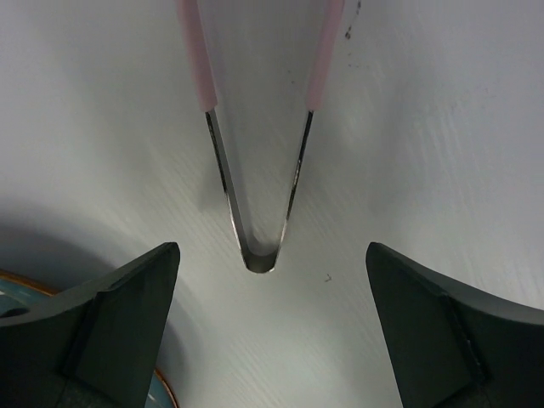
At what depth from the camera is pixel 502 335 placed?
6.1cm

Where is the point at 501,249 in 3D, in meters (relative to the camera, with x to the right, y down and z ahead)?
(0.118, 0.022, 0.171)

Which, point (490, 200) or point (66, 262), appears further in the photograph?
point (66, 262)

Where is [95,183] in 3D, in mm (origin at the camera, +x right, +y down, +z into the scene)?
(-90, -12, 165)

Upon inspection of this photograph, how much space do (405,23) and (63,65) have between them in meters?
0.14

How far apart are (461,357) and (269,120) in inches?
4.44

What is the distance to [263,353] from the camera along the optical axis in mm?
211

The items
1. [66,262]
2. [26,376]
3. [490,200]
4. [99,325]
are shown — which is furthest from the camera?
[66,262]

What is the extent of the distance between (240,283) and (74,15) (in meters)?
0.15

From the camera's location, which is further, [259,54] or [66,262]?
[66,262]

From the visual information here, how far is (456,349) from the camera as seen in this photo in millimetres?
77

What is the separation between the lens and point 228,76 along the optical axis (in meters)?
0.14

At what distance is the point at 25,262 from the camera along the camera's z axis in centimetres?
18.9

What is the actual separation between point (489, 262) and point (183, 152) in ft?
0.55

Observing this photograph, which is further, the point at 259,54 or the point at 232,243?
the point at 232,243

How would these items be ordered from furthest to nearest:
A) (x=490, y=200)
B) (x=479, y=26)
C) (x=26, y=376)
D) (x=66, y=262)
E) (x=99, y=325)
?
1. (x=66, y=262)
2. (x=490, y=200)
3. (x=479, y=26)
4. (x=99, y=325)
5. (x=26, y=376)

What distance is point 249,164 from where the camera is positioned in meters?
0.16

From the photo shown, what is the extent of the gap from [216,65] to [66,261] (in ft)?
0.46

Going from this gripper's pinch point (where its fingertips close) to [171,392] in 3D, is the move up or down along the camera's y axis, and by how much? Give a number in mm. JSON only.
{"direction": "down", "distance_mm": 84}

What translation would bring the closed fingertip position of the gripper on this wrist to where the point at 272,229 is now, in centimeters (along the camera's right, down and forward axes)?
(0.0, -0.8, 2.3)

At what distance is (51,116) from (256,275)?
12.7 centimetres

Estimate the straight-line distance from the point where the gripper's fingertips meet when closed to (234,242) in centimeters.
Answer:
3.4

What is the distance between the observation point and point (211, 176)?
0.16 m

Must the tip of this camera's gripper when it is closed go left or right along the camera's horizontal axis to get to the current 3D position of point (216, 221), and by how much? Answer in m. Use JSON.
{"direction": "left", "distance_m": 0.029}

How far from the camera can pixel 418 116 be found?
5.70 inches

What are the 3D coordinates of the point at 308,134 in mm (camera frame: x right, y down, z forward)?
(15, -33, 150)

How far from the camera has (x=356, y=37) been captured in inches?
5.22
